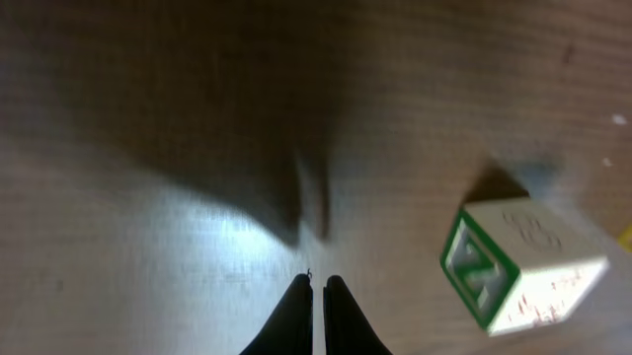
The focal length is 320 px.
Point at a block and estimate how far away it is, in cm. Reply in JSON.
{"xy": [523, 266], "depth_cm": 8.7}
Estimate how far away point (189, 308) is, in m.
0.108
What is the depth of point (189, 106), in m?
0.071
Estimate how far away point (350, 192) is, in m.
0.095
